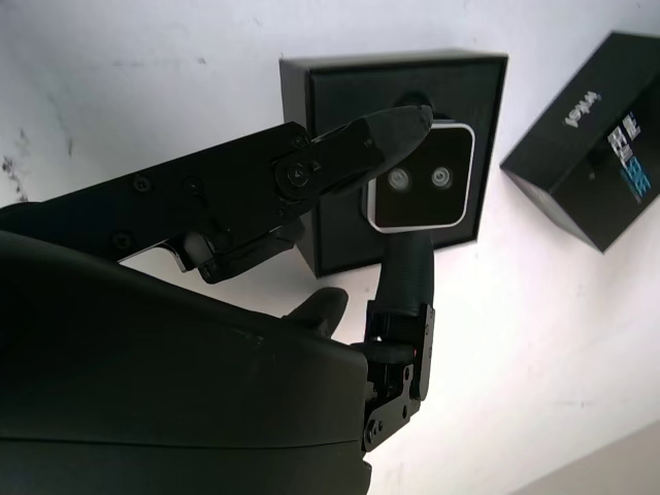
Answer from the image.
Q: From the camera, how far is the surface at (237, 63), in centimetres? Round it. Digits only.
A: 16
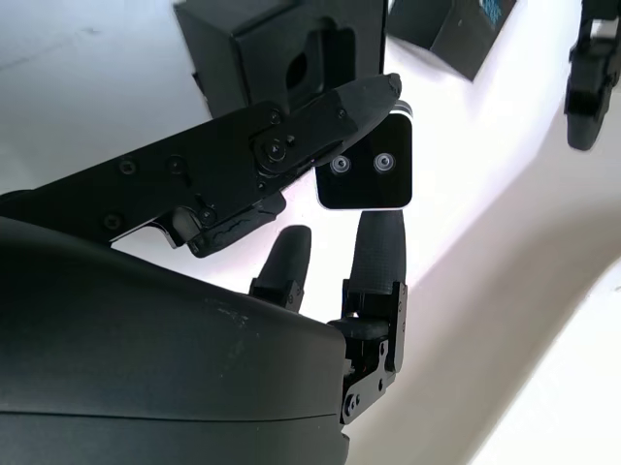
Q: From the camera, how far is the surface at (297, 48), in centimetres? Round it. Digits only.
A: 15
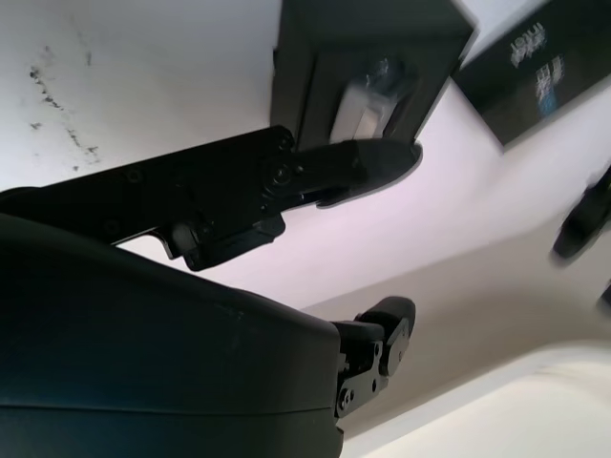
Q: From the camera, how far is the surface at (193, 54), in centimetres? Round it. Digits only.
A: 17
